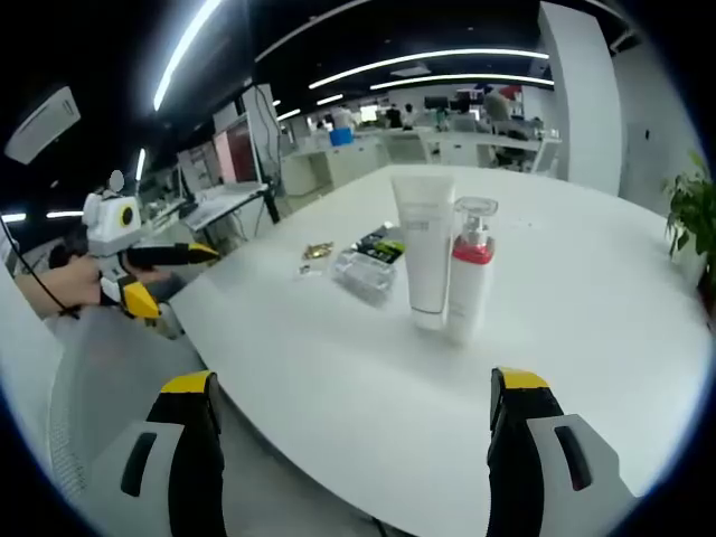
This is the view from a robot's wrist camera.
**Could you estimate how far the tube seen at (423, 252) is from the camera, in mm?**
229 millimeters.

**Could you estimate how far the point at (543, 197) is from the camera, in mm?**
561 millimeters.

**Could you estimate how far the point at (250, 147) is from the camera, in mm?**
595 millimeters.

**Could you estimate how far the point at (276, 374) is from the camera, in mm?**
274 millimeters.

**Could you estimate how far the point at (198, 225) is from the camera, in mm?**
544 millimeters.

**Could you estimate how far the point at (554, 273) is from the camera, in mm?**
303 millimeters.

